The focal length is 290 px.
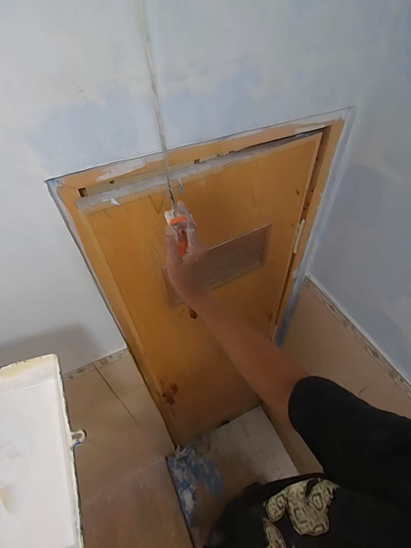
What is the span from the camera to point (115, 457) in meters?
1.884

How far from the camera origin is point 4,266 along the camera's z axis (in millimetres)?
613

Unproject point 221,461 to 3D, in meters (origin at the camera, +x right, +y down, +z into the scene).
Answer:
(0.115, 1.361, 2.098)

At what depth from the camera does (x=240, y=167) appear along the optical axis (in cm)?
67.9

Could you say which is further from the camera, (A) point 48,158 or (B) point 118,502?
(B) point 118,502

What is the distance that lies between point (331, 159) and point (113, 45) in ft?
2.023

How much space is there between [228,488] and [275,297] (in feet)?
5.255

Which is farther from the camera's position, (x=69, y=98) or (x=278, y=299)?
(x=278, y=299)

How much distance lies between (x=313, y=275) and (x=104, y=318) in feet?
2.548

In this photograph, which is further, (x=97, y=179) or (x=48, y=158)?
(x=97, y=179)

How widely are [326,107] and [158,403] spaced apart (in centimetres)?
136.0

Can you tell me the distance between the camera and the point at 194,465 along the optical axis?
208.9cm

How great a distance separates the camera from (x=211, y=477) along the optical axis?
2.047m

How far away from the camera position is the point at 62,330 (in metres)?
0.782

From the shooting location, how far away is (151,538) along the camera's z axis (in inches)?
68.67

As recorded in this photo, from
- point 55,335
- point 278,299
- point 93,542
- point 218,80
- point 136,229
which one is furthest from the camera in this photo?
point 93,542

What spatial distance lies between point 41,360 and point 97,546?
189.3 cm

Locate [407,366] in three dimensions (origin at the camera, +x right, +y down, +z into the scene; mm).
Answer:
(603, 275, 859)

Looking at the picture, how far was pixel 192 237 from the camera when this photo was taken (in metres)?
0.446

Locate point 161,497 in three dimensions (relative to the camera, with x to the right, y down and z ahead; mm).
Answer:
(-287, 1452, 1877)

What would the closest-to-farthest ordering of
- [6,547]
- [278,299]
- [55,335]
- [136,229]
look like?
[6,547], [136,229], [55,335], [278,299]

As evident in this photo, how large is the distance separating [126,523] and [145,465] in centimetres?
30.7

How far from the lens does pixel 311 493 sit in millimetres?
294
